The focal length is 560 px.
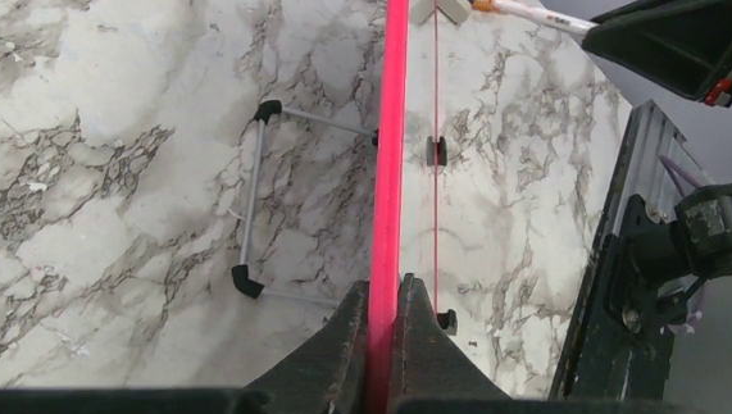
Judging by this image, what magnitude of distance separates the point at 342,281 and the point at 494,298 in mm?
154

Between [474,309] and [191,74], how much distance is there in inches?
11.52

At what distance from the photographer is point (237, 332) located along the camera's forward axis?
359mm

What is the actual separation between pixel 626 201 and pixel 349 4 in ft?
1.331

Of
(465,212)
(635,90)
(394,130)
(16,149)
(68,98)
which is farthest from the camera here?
(635,90)

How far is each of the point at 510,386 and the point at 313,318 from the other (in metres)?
0.190

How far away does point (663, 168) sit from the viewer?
757 millimetres

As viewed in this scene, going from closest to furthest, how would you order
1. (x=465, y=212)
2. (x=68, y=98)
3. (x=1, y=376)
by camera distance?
1. (x=1, y=376)
2. (x=68, y=98)
3. (x=465, y=212)

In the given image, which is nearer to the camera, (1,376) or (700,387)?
(1,376)

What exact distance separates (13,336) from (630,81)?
80.0 cm

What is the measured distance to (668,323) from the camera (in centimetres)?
60.8

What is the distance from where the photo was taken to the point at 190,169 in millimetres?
387

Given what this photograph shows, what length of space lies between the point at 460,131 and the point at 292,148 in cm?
19.6

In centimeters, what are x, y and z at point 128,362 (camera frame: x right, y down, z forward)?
(-13.2, 8.7, 32.0)

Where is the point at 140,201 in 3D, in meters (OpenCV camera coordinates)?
(-0.140, -0.003, 0.360)

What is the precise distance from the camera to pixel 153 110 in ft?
1.279

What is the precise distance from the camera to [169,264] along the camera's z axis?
1.160 feet

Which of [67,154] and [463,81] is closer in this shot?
[67,154]

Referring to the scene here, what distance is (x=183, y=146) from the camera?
39.1 cm

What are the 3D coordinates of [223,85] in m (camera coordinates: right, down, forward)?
(-0.106, -0.091, 0.429)

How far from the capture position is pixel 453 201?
1.678 feet

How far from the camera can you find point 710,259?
1.720 feet
